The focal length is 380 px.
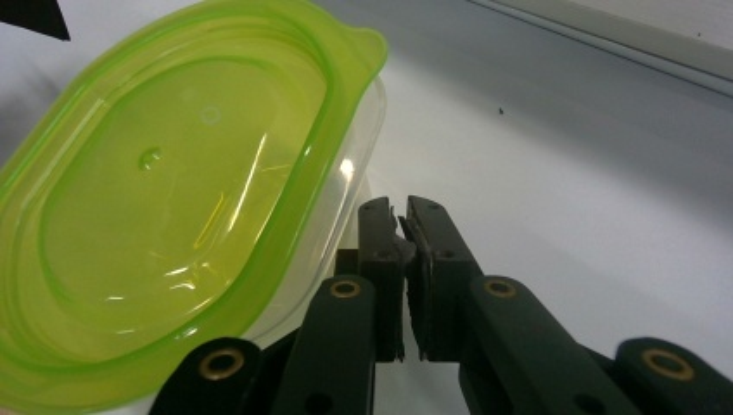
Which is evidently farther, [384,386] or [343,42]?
[343,42]

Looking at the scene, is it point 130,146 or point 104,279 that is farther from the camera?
point 130,146

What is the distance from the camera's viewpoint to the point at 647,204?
0.378 feet

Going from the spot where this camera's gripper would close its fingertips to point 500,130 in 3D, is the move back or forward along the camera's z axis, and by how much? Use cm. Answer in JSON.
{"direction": "forward", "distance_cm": 2.6}

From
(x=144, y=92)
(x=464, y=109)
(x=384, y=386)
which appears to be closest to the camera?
(x=384, y=386)

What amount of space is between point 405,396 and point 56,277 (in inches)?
5.92

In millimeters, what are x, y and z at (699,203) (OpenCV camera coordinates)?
(100, -1, 112)

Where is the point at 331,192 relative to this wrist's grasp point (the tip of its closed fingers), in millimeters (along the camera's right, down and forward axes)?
(-22, -12, 31)

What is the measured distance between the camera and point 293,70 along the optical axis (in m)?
0.18

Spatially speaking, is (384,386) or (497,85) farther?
(497,85)

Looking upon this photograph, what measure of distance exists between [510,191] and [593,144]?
0.03m

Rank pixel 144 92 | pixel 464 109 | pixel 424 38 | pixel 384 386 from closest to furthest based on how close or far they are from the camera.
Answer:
pixel 384 386 → pixel 464 109 → pixel 424 38 → pixel 144 92

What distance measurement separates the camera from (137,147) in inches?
7.04

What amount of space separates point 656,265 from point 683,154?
39mm

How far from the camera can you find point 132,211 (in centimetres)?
16.5

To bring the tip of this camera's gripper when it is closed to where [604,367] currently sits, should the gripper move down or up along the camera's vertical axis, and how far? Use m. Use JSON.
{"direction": "down", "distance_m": 0.019}

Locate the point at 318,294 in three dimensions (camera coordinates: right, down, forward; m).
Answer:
(-0.009, 0.016, 0.071)

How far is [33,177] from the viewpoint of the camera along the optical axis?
18.1cm

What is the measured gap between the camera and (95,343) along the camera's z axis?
0.420ft

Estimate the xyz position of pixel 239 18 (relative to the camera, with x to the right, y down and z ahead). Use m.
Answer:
(-0.067, -0.101, 0.199)

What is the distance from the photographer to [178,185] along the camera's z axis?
0.545 feet

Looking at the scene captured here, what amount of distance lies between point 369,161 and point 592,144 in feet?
0.25

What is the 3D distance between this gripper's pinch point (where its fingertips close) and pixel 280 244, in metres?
0.04

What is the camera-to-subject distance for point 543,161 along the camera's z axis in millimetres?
129

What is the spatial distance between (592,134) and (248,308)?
0.13 metres

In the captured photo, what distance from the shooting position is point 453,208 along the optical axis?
0.13m

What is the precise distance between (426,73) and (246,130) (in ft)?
0.28
